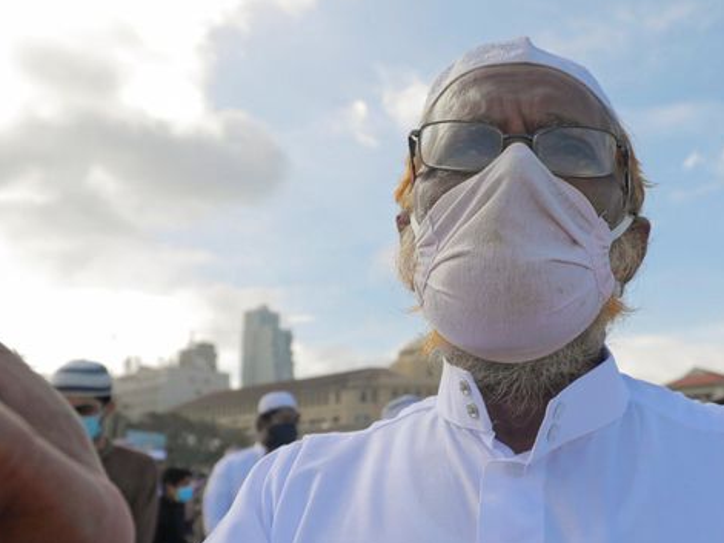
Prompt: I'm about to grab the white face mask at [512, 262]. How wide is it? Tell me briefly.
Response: 13.1 cm or so.

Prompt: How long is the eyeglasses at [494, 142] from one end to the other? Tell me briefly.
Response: Probably 14.8 cm.

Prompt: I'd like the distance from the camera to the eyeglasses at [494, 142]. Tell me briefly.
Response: That's 76.6 cm.

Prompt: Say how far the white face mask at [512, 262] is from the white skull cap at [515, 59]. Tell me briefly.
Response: Best guess: 18.8 cm.

